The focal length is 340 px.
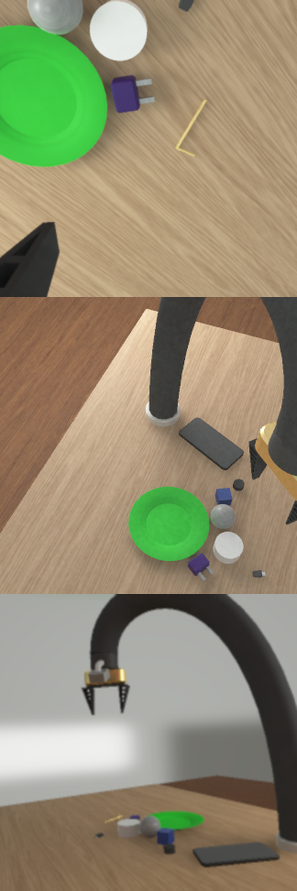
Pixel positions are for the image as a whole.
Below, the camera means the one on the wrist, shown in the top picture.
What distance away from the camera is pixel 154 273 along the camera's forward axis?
55.4 cm

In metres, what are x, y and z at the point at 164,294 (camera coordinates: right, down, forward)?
(0.028, 0.251, 0.577)

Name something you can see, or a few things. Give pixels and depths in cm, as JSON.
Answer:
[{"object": "ball", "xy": [56, 15], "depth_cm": 31.9}, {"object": "cylinder", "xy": [119, 29], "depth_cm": 34.5}, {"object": "plug", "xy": [129, 93], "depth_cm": 38.2}, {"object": "plate", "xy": [30, 95], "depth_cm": 40.7}, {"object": "hex key", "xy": [188, 129], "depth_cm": 42.5}]

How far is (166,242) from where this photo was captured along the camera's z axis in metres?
0.521

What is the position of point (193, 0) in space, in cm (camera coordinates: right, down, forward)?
(4.7, -15.6, 35.1)

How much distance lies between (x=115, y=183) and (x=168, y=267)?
181mm

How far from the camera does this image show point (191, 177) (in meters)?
0.464

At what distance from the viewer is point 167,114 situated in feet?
1.379

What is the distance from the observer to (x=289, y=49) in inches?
14.96

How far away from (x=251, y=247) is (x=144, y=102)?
0.296 metres

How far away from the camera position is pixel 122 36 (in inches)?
13.70

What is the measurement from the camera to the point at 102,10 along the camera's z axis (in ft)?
1.103

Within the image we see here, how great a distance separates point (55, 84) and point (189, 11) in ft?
0.575

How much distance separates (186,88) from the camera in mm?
404
